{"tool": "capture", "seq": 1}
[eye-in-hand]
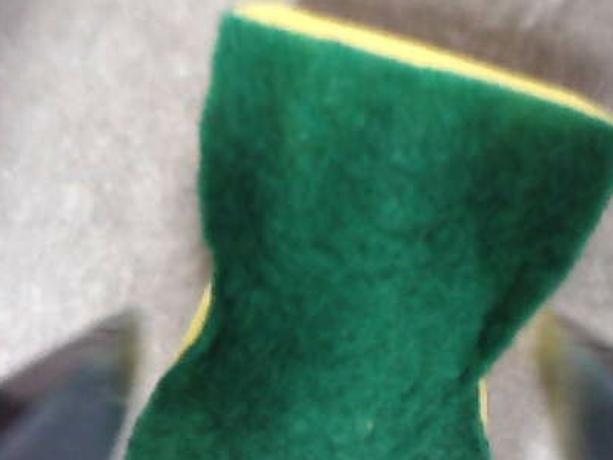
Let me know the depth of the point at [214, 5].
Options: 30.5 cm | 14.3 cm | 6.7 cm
14.3 cm
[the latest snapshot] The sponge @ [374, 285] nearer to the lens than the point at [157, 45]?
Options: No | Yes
Yes
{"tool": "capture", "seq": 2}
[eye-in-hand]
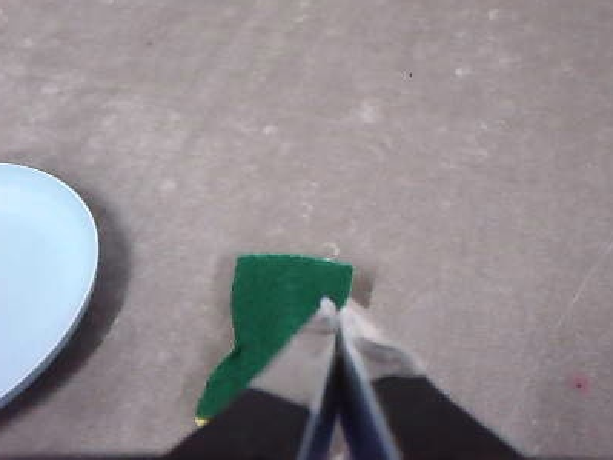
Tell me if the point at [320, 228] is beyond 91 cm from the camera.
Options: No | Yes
No
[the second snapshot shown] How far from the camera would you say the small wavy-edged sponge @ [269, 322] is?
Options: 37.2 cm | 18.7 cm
37.2 cm
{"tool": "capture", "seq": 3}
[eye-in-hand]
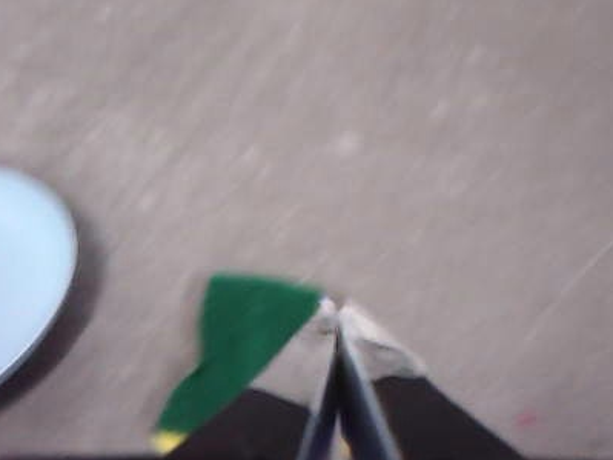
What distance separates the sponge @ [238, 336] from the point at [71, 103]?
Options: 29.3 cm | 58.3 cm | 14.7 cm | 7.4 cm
29.3 cm
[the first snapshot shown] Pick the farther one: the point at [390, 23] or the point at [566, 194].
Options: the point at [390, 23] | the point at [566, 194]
the point at [390, 23]
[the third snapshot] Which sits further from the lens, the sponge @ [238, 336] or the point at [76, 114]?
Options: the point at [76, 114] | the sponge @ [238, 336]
the point at [76, 114]
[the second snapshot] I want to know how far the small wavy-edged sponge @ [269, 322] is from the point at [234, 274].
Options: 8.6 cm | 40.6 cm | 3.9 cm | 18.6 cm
3.9 cm
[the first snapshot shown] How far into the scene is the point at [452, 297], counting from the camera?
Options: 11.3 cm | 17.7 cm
11.3 cm
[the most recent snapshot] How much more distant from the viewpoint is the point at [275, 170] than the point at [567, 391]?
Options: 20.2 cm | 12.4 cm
12.4 cm
